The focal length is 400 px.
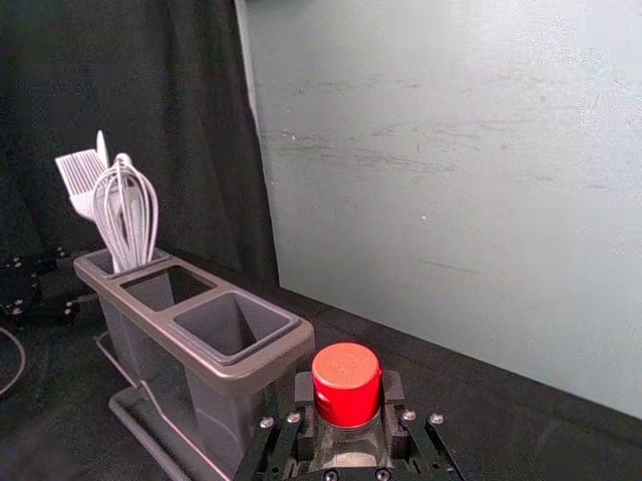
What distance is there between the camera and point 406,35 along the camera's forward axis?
2.170ft

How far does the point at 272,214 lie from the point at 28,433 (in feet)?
2.383

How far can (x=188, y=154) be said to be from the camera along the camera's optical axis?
923 millimetres

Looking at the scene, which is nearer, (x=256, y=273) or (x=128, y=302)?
(x=128, y=302)

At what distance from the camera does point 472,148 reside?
654mm

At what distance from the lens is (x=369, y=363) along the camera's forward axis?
0.462 feet

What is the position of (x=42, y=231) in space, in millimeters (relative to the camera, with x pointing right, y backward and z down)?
(-549, -774, -19)

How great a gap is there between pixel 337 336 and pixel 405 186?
371 mm

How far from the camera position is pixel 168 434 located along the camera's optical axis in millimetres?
342

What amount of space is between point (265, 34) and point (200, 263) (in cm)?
51.3

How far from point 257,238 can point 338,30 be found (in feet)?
1.694

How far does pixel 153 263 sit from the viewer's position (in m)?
0.311

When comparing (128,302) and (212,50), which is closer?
(128,302)

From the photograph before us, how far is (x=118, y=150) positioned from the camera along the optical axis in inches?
32.53

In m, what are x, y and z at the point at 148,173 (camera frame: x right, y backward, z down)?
(-0.383, -0.879, -0.151)

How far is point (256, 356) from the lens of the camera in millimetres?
197

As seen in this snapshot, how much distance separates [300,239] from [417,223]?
0.332m

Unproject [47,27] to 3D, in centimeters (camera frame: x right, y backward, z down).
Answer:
(-48.5, -69.7, -38.2)

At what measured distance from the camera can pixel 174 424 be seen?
35.0 cm

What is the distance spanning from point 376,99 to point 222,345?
0.606 m

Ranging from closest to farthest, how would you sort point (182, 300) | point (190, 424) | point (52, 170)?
point (182, 300), point (190, 424), point (52, 170)

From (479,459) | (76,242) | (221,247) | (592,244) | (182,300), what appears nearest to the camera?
(182,300)

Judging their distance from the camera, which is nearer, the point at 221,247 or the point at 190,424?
the point at 190,424
